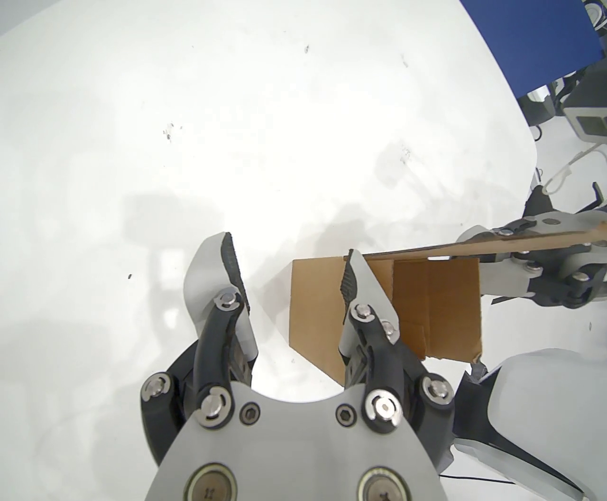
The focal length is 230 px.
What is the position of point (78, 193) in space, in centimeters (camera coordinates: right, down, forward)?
(-14.8, -4.3, 14.6)

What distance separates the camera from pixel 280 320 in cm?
20.5

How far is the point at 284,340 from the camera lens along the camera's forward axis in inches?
8.11

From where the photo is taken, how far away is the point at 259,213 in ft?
0.659

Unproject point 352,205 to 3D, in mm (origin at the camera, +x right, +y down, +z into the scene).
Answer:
(61, -56, 245)

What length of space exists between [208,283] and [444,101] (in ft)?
1.418

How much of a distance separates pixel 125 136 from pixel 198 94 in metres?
0.069

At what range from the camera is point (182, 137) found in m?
0.177

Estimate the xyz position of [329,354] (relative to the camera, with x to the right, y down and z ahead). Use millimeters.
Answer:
(23, 66, 153)

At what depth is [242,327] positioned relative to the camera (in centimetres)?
8.8

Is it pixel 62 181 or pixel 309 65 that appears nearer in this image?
pixel 62 181

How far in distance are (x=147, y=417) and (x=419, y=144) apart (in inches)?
14.67

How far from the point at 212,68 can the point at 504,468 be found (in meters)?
0.680

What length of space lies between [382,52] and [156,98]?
0.284 meters

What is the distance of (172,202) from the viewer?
0.171 metres

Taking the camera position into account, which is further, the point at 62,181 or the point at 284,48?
the point at 284,48

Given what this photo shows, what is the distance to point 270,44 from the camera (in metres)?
0.213

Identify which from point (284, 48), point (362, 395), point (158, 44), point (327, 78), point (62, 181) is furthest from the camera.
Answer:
point (327, 78)

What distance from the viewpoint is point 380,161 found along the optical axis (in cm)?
26.7

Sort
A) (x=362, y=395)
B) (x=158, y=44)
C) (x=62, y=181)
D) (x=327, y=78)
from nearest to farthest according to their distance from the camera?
(x=362, y=395) < (x=62, y=181) < (x=158, y=44) < (x=327, y=78)

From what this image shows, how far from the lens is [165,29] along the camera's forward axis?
173 millimetres

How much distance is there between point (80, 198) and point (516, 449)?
633 mm

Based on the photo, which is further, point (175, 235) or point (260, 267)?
point (260, 267)
